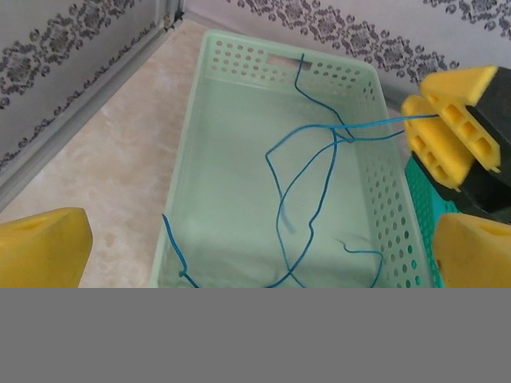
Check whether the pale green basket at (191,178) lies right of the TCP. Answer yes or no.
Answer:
no
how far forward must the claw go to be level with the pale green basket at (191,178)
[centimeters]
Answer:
about 26.1 cm
